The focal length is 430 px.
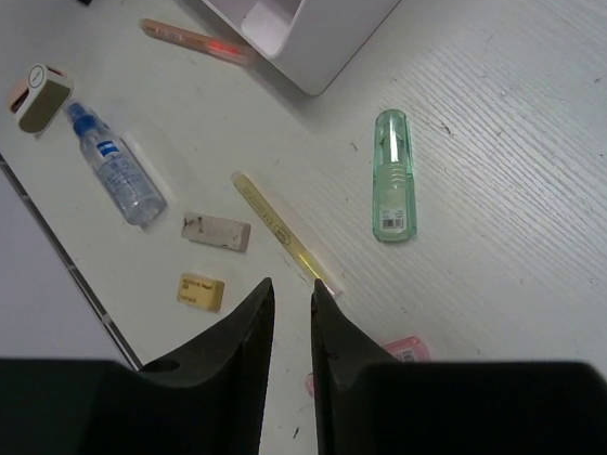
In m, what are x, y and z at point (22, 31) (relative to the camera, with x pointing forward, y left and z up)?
(0.441, 0.288, 0.200)

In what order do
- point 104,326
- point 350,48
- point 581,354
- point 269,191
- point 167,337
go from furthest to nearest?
1. point 104,326
2. point 167,337
3. point 269,191
4. point 350,48
5. point 581,354

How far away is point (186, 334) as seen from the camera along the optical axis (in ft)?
1.104

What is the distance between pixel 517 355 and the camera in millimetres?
245

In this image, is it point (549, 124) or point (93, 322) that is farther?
point (93, 322)

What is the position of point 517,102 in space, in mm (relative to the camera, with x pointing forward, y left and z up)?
(256, -130, 76)

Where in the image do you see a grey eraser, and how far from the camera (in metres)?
(216, 232), 0.320 metres

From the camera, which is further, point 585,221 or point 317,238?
point 317,238

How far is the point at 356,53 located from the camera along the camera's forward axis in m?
0.298

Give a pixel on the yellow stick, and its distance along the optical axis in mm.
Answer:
(286, 230), 302 mm

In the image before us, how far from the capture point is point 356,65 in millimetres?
298

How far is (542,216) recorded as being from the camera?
24.6 cm

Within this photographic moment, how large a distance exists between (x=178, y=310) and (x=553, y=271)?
0.881 ft

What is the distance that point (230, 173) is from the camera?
33.1 cm

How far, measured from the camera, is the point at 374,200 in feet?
0.897

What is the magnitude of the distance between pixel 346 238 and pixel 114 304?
21.7 cm

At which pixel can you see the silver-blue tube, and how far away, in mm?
(120,176), 340 mm

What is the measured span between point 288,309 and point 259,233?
60 mm

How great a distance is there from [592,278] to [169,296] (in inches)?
11.63

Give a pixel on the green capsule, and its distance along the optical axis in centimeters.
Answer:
(392, 176), 26.6 centimeters

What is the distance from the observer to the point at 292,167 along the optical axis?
311 mm
